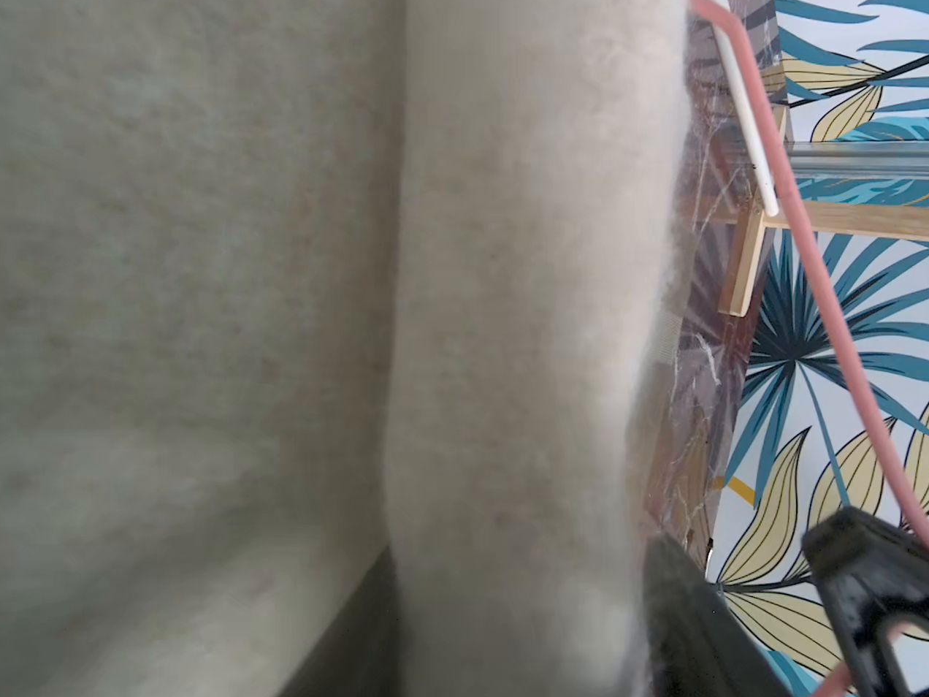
Query: What's the along-axis gap between the gripper tips and the fabric at column 124, row 199, in millimetres?
Result: 8
Query: is the fabric at column 124, row 199 on the gripper's right side
Result: No.
Query: The fabric at column 124, row 199 - up or down from the gripper's centerline in the wrist image?
Result: up
